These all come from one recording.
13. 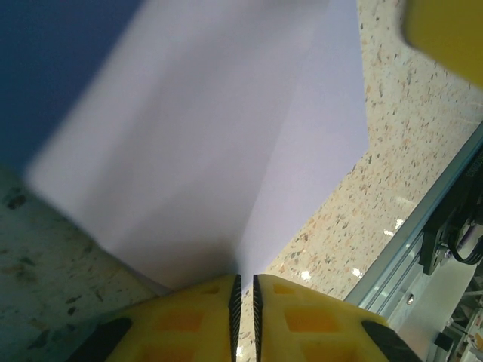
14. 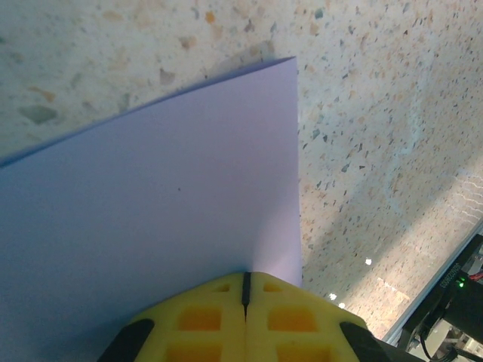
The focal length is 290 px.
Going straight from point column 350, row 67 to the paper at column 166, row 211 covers 67 millimeters.
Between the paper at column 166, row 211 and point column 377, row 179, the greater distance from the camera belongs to point column 377, row 179.
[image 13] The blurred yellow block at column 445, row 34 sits 34 millimeters from the camera.
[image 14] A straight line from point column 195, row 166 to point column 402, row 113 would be 97 millimeters long.
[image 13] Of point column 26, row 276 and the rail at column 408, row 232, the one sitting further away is the rail at column 408, row 232.
